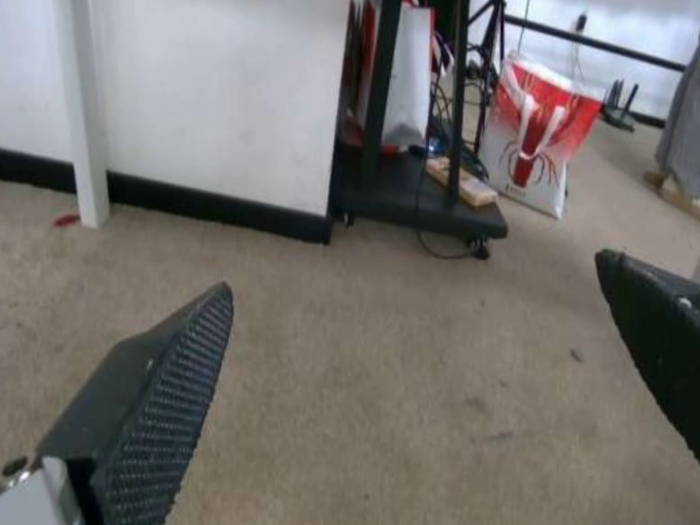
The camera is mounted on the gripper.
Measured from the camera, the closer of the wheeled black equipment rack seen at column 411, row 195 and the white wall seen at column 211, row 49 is the white wall.
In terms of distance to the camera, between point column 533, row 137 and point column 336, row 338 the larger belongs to point column 533, row 137.
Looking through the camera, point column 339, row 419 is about 60.3 centimetres away.
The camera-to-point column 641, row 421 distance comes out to 70.3 centimetres.
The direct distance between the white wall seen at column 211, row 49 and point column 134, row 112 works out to 17.7 centimetres.
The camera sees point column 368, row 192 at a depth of 96.2 centimetres.
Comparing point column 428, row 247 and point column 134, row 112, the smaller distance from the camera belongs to point column 134, row 112.
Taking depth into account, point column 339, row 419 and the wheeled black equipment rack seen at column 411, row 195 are 49.8 centimetres apart.
